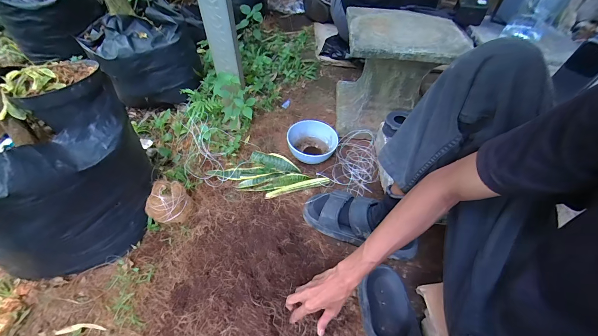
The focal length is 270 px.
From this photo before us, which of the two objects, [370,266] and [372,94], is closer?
[370,266]

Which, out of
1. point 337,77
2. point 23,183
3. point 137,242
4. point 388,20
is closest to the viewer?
point 23,183

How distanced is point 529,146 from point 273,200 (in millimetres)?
552

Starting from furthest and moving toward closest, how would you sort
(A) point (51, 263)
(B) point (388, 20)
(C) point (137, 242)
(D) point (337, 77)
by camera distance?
(D) point (337, 77), (B) point (388, 20), (C) point (137, 242), (A) point (51, 263)

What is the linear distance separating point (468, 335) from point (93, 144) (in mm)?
690

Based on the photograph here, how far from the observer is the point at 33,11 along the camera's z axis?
3.197 feet

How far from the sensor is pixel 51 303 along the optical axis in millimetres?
546

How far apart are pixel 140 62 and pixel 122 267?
61.1 cm

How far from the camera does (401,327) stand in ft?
1.71

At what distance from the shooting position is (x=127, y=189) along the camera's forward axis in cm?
56.5

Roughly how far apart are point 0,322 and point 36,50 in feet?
3.43

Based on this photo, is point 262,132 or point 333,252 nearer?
point 333,252

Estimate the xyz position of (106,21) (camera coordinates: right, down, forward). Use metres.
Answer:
(-0.590, -0.450, 0.833)

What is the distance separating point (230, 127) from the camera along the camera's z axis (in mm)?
903

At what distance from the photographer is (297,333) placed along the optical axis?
0.53 meters

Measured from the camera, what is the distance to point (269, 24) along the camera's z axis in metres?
1.60

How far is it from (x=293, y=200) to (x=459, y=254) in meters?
0.41

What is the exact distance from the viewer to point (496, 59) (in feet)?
1.13

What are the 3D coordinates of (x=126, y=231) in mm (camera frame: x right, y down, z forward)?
(-386, 143, 610)

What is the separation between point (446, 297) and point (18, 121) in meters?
0.80

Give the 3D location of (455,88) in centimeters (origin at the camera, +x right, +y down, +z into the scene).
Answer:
(21.7, -10.9, 37.6)

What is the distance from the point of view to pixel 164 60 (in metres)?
0.88

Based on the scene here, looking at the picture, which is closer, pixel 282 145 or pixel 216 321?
pixel 216 321
